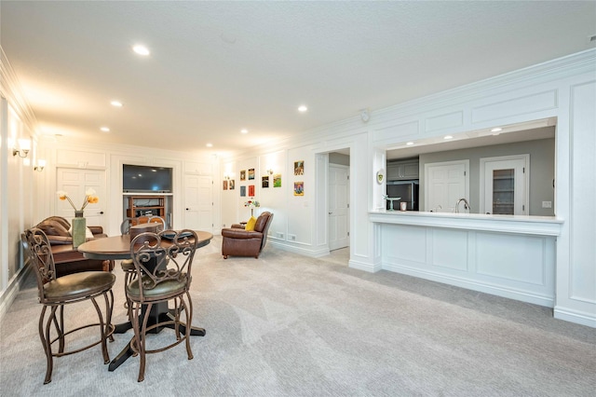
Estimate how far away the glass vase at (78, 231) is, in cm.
236.1
